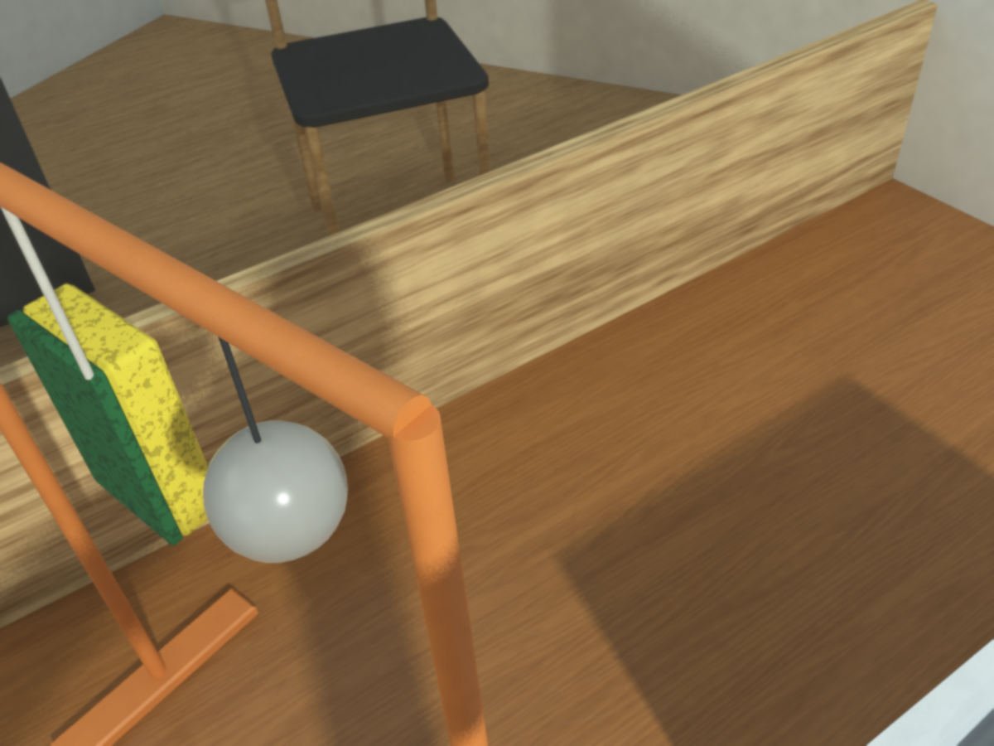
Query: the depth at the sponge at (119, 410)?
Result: 356 millimetres.
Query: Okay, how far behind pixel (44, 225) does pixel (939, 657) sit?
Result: 394 millimetres.
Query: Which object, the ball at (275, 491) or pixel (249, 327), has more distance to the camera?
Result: The ball at (275, 491).
